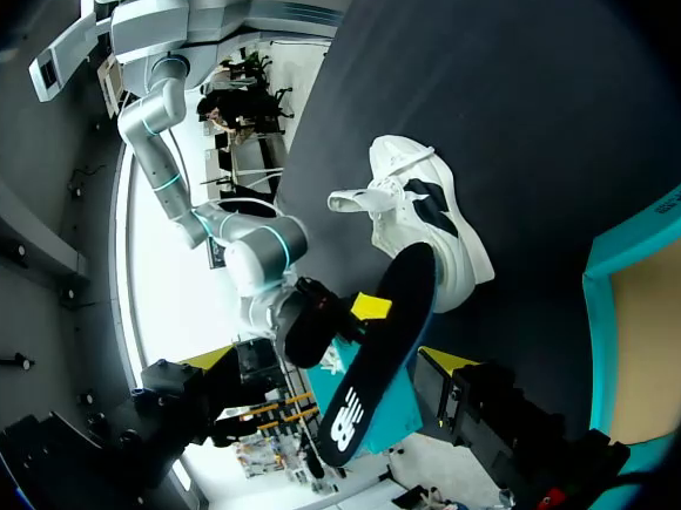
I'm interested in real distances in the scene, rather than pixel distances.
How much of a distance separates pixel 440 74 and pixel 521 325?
37.0cm

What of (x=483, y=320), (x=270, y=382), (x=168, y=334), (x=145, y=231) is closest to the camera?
(x=483, y=320)

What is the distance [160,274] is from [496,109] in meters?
3.629

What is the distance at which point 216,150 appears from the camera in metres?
3.415

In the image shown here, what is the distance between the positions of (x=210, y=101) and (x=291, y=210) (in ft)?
8.183

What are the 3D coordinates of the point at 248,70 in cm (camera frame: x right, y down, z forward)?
(-159.0, -331.4, 330.3)

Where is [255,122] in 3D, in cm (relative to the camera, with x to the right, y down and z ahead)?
(-117.5, -187.9, 299.2)

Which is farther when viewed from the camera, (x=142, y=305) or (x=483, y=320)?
(x=142, y=305)

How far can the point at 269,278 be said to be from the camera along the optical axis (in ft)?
1.417

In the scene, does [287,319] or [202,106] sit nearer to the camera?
[287,319]

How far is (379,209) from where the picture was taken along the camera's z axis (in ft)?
0.917

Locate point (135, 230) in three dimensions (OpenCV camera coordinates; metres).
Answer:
(-2.967, -0.375, 2.691)

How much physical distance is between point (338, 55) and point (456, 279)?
0.568 meters

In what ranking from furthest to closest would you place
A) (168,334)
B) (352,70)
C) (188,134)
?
1. (188,134)
2. (168,334)
3. (352,70)

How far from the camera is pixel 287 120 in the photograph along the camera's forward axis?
9.786 feet

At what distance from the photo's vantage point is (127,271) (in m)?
2.326

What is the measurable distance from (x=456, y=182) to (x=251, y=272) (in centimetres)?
36.1

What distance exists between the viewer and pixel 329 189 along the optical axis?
0.663 metres

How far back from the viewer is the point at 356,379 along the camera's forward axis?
21.7 cm

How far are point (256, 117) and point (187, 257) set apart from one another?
219.9 cm

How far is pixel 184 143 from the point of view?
3407mm

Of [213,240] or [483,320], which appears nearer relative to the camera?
[483,320]

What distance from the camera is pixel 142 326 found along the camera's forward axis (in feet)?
7.779
